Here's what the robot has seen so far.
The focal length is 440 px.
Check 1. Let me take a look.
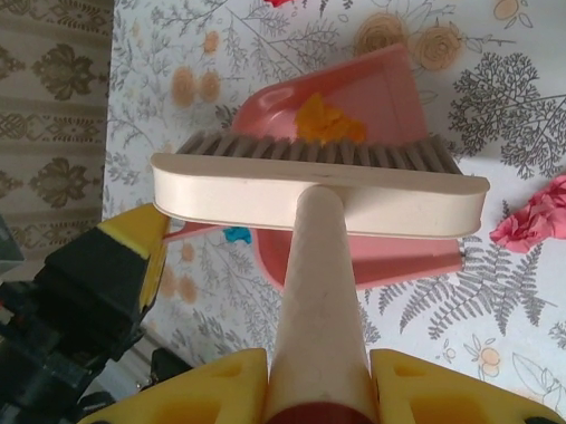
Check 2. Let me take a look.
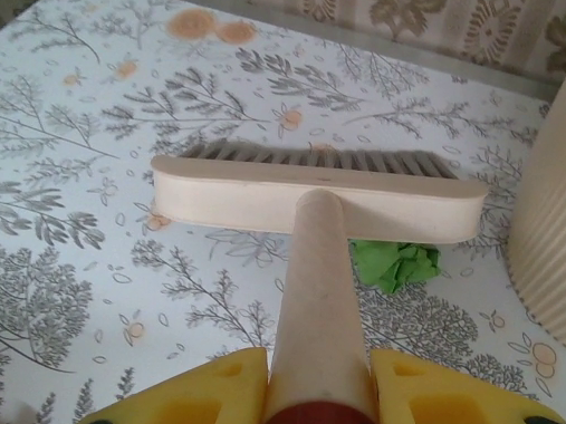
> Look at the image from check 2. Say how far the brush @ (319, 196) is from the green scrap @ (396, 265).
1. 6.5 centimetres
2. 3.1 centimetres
1
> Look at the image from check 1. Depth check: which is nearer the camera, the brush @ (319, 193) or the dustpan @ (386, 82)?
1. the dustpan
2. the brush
2
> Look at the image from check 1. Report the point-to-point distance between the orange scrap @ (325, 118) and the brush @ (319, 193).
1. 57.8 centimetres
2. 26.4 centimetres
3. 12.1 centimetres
3
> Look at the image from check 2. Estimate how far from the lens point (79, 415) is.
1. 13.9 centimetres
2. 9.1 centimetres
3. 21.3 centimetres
3
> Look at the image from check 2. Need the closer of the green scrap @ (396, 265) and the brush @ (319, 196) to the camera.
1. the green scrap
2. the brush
2
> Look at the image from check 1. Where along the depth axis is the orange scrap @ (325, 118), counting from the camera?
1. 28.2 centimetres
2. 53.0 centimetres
1
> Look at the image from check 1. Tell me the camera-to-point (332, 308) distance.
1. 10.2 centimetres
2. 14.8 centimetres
1
